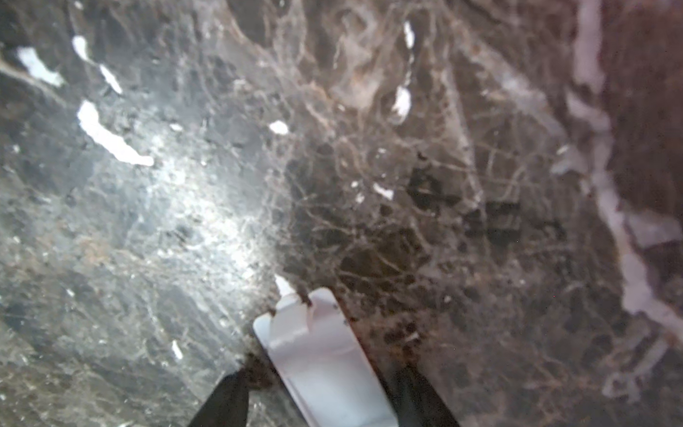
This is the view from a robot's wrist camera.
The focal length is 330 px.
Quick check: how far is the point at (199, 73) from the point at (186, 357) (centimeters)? 8 cm
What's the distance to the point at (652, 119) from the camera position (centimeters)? 7 cm
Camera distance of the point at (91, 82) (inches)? 3 in
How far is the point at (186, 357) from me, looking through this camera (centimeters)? 10 cm
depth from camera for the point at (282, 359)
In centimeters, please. 9 cm
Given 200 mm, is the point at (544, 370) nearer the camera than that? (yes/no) yes
